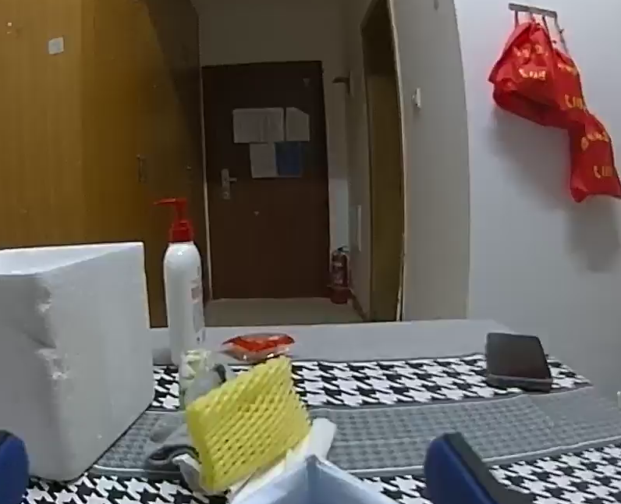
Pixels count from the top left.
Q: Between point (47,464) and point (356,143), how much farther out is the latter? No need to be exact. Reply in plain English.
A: It's 3.2m farther away.
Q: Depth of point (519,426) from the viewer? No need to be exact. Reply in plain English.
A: Its depth is about 0.4m.
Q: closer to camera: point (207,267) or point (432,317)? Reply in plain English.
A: The nearer one is point (432,317).
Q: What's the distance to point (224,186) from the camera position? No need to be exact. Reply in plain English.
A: Depth: 4.1m.
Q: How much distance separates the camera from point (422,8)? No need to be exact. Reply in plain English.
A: It's roughly 1.7m from the lens.
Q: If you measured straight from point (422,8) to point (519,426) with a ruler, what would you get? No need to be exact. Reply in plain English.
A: ~1.8m
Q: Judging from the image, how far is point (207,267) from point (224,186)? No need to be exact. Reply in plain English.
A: Best guess: 0.7m.
